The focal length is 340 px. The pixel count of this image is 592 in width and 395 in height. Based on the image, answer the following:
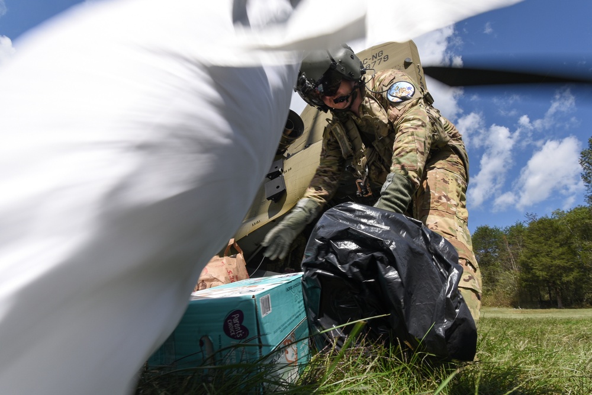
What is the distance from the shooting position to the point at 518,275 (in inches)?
1048

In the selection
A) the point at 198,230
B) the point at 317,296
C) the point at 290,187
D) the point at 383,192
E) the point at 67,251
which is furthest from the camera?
the point at 290,187

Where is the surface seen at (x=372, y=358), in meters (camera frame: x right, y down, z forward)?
(0.26, 0.54, 1.15)

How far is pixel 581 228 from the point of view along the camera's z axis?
83.5 feet

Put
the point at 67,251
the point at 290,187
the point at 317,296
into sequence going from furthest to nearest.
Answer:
the point at 290,187, the point at 317,296, the point at 67,251

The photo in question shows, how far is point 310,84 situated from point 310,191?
0.64 meters

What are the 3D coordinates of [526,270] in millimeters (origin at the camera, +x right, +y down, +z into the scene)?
(17335, 5519, 25734)

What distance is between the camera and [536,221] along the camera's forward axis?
29.5 m

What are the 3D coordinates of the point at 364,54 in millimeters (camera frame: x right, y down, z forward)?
(687, -1433, 3438)

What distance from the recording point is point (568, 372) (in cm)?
130

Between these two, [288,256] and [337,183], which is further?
[288,256]

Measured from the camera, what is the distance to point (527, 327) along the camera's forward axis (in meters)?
3.64

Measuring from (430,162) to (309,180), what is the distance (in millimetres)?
1170

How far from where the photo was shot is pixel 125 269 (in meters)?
0.35

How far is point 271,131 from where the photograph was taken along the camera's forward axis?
538mm

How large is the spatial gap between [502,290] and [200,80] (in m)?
29.6

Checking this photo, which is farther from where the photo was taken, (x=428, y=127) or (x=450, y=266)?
(x=428, y=127)

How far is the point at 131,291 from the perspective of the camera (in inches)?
14.6

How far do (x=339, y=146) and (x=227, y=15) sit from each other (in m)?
1.99

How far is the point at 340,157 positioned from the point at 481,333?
135 centimetres

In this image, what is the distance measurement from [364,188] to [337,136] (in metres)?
0.40

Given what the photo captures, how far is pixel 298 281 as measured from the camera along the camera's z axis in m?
1.37
